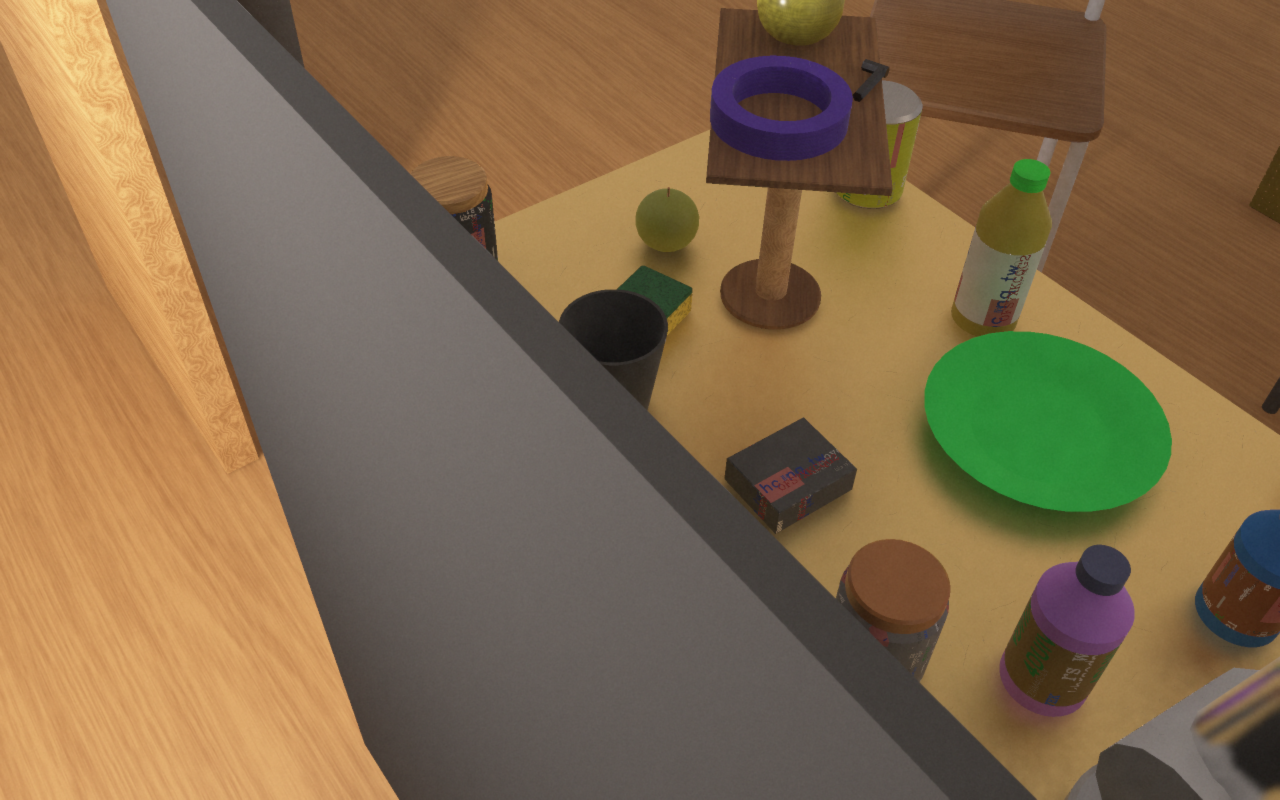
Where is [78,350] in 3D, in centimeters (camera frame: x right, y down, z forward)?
(-107.3, -9.5, 218.4)

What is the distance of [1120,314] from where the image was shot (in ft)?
7.572

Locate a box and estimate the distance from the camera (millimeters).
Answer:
[789,474], 905 millimeters

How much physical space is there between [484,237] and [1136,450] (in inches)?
23.28

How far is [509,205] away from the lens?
8.237ft

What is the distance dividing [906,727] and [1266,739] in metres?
0.315

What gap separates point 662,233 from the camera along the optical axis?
109.2 centimetres

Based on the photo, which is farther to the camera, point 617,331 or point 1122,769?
point 617,331

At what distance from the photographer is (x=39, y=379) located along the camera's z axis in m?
2.131

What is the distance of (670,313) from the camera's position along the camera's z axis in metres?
1.031

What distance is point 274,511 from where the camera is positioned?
1935 millimetres

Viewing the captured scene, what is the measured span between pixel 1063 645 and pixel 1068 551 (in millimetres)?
172

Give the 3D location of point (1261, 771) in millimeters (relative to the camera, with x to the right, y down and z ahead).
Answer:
(305, 182, 561)

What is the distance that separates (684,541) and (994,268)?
69.0 cm

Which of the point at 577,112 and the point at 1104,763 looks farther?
the point at 577,112

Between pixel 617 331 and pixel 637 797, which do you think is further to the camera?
pixel 617 331

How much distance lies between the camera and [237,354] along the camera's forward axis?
1026 millimetres

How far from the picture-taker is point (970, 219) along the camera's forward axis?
2.507 meters
